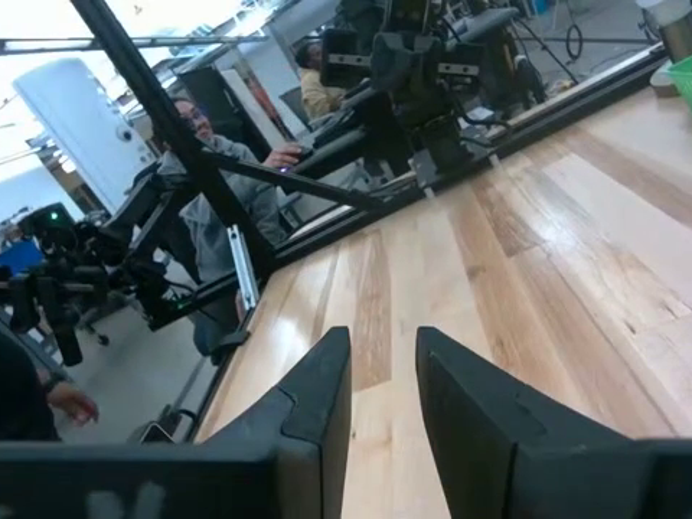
Which one is closer up, pixel [358, 291] or pixel [114, 280]? Pixel [358, 291].
Distance of pixel [440, 154] from the lens? Roughly 0.716 m.
Any idea how far pixel [385, 423] is from pixel [358, 291]? Roughly 0.230 m.
Work out how far pixel [440, 154] is from pixel [473, 410]. Roughly 0.682 m.
I want to know how far pixel [385, 423] is from the camera. Roughly 0.360 m.
how far away is pixel [352, 241] from the camera in this shot Roughly 0.724 m.
